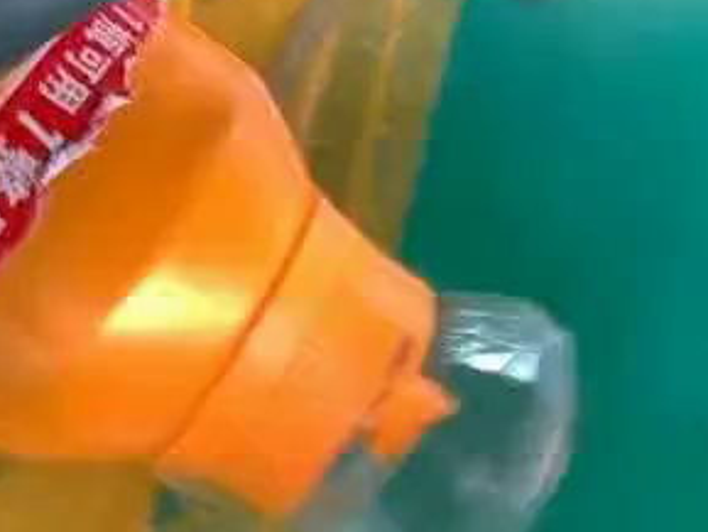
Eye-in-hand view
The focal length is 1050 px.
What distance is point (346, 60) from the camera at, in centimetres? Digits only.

23.5

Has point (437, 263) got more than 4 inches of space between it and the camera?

yes

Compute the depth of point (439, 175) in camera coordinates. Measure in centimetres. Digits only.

23.8

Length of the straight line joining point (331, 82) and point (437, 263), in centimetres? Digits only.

4.6

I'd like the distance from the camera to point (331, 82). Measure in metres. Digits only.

0.232

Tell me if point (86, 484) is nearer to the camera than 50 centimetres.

yes

